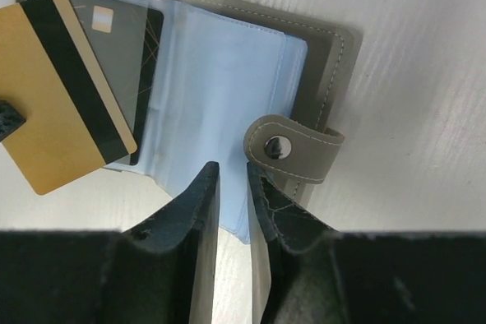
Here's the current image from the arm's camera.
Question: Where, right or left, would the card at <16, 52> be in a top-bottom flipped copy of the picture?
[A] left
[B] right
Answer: A

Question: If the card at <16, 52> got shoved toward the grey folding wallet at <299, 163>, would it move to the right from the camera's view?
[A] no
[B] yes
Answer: B

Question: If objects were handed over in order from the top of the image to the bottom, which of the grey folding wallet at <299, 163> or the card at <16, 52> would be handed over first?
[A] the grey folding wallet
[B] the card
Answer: B

